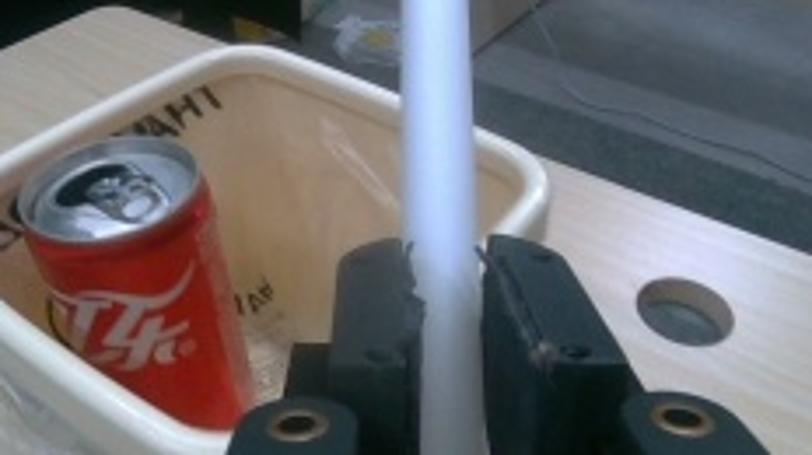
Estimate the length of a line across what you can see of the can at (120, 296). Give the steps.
True size ≈ 5.5 cm
Endpoints: (51, 316), (226, 267)
Apparent size = √((226 − 51)² + (316 − 267)²) = 182 px
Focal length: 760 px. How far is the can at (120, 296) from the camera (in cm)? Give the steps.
Distance = focal length × true size ÷ apparent size = 760 × 5.5 ÷ 182 = 23.0 cm
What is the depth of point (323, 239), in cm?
34.3
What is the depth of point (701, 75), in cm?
179.5
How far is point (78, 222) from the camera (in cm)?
21.9
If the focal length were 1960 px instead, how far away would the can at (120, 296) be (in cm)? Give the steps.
Distance = focal length × true size ÷ apparent size = 1960 × 5.5 ÷ 182 = 59.2 cm
